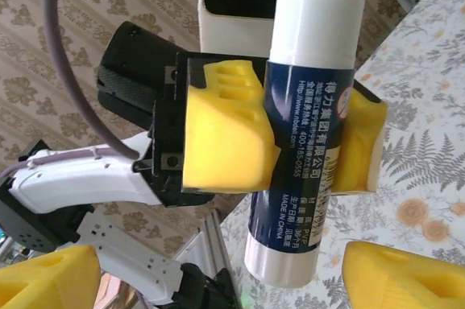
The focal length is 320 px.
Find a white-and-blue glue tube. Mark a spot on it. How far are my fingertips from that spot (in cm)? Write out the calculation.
Where the fingertips would meet: pixel (221, 257), depth: about 9.3 cm
White-and-blue glue tube: pixel (320, 7), depth: about 7.8 cm
Ahead = object depth - fingertip depth = 7.8 - 9.3 = -1.5 cm
Right of the fingertips: about 2.4 cm
Down from the fingertips: about -6.8 cm
Distance = sqrt(ahead^2 + right^2 + down^2) = sqrt((-1.5)^2 + 2.4^2 + (-6.8)^2) = 7.4 cm
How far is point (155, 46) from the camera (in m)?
0.23
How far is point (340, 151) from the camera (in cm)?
9.4
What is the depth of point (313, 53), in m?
0.08
